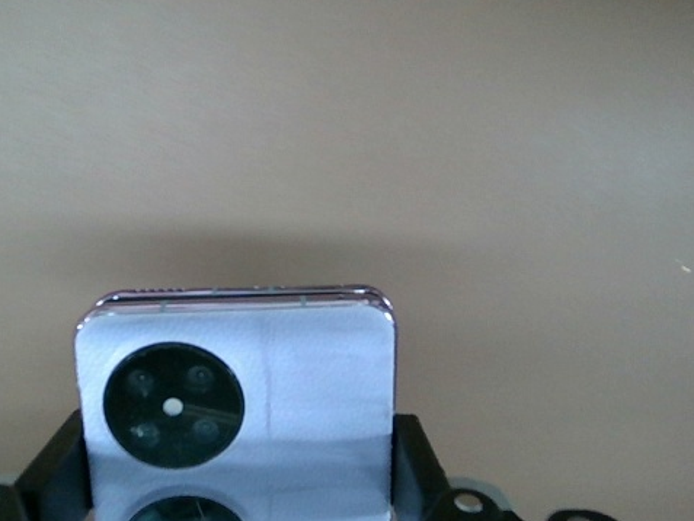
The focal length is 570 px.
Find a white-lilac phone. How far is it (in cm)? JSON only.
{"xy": [239, 405], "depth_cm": 13.0}
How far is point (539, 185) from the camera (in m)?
0.362
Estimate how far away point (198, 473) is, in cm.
13.3
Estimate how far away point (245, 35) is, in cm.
32.1
